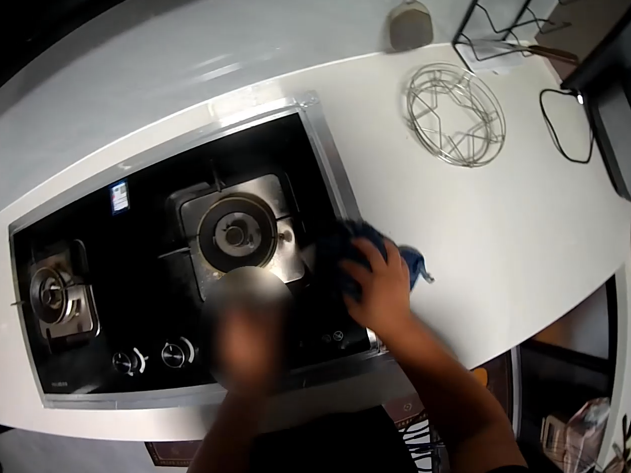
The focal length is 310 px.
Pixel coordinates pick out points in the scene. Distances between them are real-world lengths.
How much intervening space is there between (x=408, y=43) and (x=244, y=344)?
55.8cm

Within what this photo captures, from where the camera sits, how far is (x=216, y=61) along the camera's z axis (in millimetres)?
417

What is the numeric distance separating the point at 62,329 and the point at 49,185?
0.334 m

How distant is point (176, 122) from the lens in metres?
0.530

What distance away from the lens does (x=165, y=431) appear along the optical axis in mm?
474

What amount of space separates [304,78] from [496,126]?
41.0cm

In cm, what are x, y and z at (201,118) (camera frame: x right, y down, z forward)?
(-20.9, -22.9, 52.9)

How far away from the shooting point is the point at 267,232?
451 mm

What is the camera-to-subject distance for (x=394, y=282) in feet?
1.331

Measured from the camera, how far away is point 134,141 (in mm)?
521

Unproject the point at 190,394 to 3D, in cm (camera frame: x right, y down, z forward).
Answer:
(-20.7, 28.0, 45.8)

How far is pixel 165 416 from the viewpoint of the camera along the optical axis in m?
0.461

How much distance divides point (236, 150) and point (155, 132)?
18.8 centimetres

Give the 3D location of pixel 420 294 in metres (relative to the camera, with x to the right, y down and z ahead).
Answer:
(0.202, 0.107, 0.554)

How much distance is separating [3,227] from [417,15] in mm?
1046

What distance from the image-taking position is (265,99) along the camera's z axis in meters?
0.535

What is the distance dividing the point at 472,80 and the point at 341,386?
597 millimetres

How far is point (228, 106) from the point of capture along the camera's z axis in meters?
0.525
